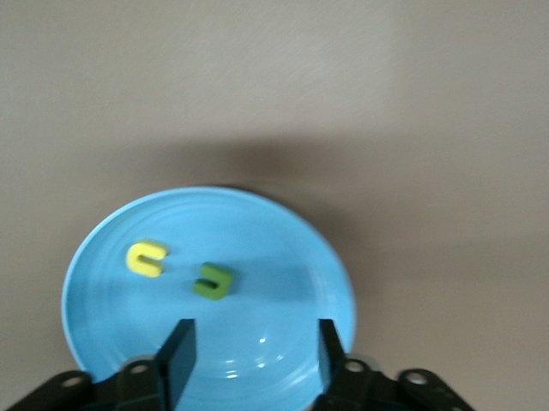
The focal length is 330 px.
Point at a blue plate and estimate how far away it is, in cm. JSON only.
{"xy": [256, 333], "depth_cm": 24.7}
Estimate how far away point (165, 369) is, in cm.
11.9
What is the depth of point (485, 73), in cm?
20.2
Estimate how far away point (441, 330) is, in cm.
25.6
